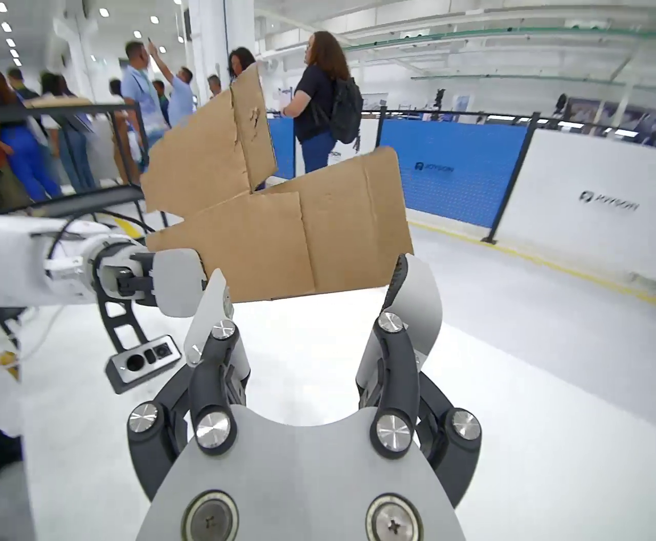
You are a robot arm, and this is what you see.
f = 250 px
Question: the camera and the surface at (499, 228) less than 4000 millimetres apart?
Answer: Yes.

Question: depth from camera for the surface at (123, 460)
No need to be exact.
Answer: 27 centimetres.

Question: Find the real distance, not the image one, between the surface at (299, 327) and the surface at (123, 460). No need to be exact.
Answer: 28 centimetres.

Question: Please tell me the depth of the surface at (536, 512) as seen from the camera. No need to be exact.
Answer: 22 centimetres.

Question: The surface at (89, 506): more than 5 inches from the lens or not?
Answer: Yes.

